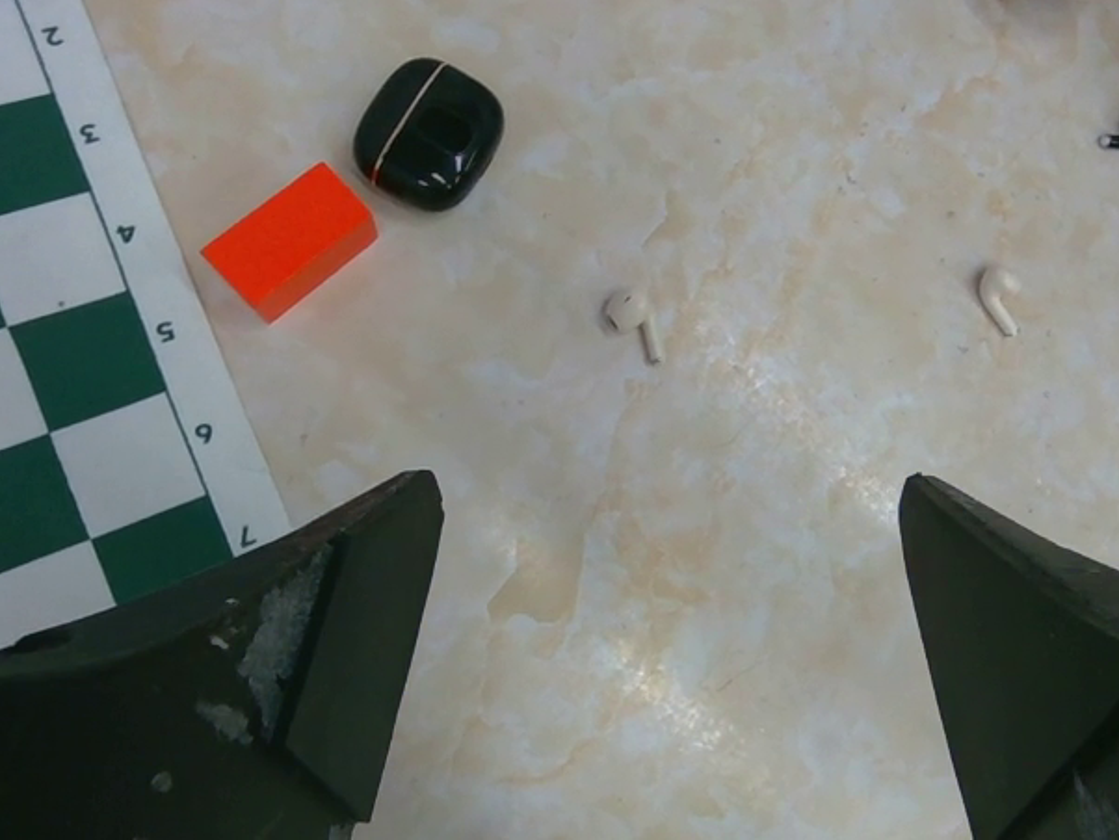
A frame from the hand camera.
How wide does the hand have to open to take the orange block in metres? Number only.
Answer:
0.031
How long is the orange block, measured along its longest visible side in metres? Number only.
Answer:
0.050
